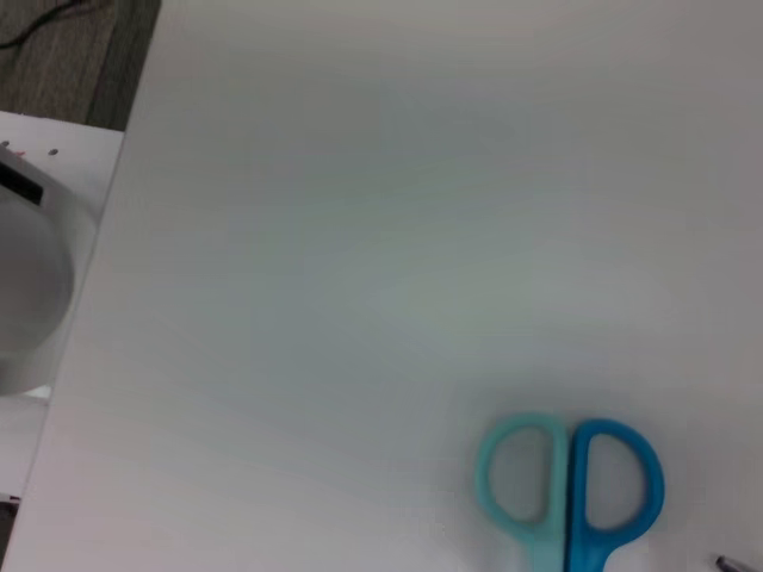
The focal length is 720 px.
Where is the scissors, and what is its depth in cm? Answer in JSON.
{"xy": [560, 542], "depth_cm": 19.9}
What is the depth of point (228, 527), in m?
0.211
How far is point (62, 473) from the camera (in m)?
0.217
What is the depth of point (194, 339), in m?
0.223
